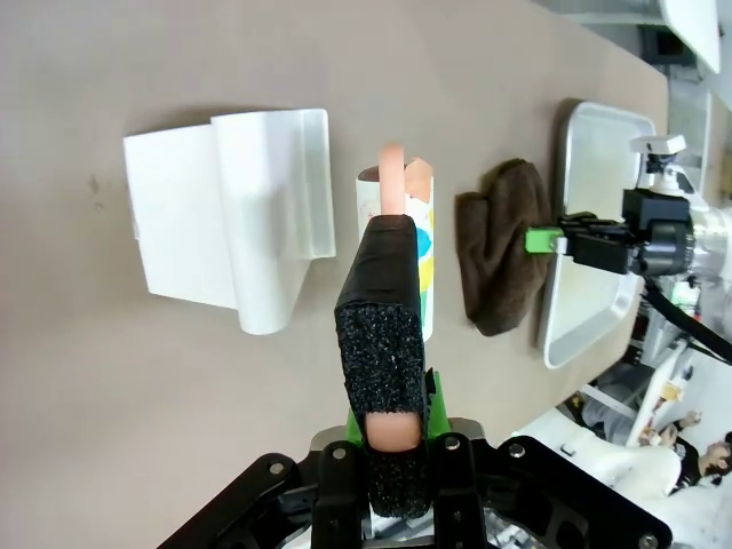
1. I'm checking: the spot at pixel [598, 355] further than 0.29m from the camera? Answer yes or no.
yes
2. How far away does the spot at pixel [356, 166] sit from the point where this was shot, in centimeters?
~30cm
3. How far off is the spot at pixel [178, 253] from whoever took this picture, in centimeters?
~22cm
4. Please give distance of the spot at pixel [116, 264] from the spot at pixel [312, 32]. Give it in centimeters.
~21cm
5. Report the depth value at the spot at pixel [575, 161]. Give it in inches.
~18in
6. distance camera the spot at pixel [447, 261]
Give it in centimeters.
~39cm
